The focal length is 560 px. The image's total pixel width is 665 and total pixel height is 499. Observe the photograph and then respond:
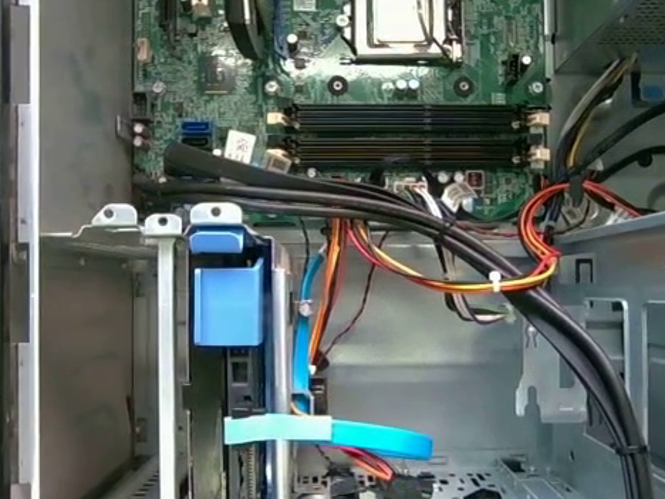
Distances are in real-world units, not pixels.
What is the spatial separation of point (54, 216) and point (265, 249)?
10.5 centimetres

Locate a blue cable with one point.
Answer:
(330,431)

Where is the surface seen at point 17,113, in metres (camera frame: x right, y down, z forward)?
(-0.101, -0.043, 0.183)

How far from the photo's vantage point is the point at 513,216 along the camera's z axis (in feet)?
1.05

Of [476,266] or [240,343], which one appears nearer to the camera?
[240,343]

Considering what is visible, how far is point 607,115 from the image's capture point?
1.131 feet

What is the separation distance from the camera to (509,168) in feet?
1.10

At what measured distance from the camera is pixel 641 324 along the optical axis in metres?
0.23

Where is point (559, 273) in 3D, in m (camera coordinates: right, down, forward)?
(0.132, 0.014, 0.323)

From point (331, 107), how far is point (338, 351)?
0.15 m

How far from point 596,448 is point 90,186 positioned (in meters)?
0.29

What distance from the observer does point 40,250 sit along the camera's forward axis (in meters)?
0.18

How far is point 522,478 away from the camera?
31.6 centimetres

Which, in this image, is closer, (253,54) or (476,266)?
(476,266)

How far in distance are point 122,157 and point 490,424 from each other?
0.27 meters

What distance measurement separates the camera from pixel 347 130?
0.33 m

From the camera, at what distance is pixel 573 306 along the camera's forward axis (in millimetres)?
296

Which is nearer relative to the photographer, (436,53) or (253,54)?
(253,54)
